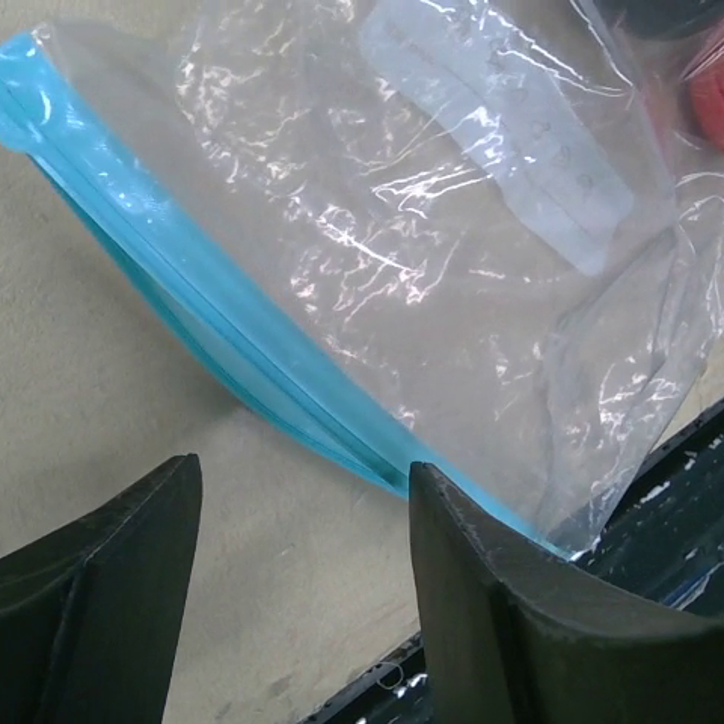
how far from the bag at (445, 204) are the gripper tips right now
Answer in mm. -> 107
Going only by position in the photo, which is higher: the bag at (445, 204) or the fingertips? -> the bag at (445, 204)
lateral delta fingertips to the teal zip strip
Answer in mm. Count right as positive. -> -16
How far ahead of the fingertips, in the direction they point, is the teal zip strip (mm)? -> 27
